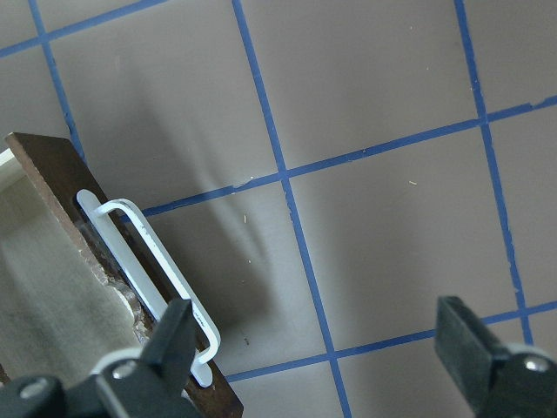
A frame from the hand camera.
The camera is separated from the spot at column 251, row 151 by 48.5 cm.
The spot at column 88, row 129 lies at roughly 49.4 cm from the camera.
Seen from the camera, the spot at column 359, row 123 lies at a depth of 47.1 cm.
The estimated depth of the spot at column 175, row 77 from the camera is 47.9 cm.
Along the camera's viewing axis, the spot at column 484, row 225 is 47.8 cm out.
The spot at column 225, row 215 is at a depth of 49.8 cm.
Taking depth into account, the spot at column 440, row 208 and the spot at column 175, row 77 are 34.8 cm apart.
